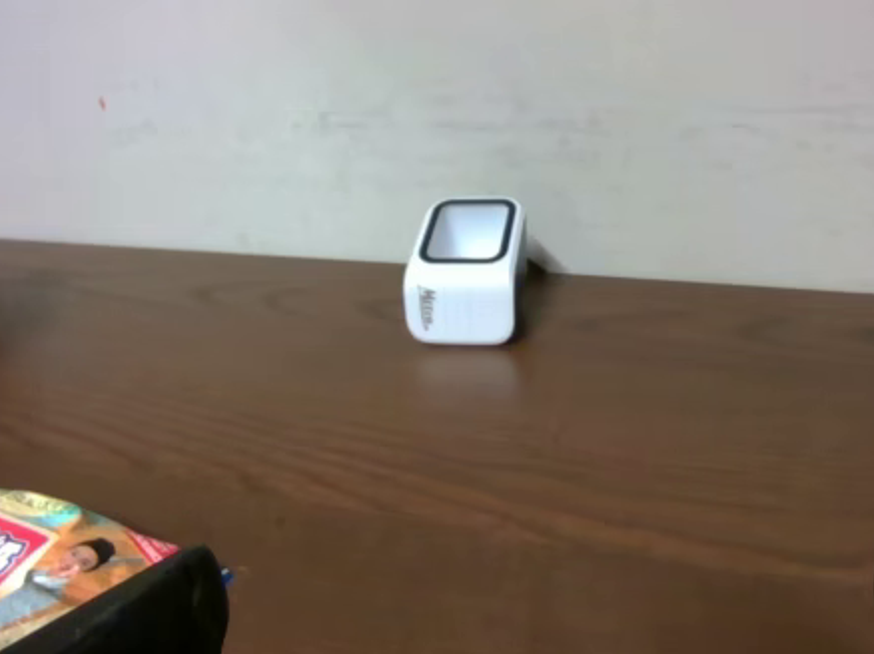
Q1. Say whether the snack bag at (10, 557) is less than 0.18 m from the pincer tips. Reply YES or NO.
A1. NO.

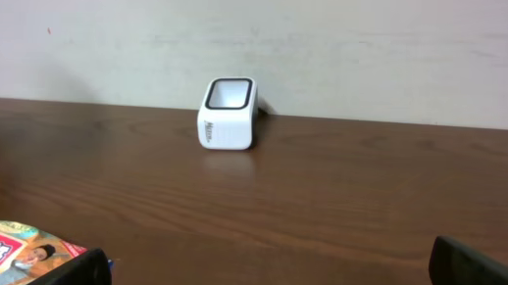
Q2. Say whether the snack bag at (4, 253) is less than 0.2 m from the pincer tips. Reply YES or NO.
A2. NO.

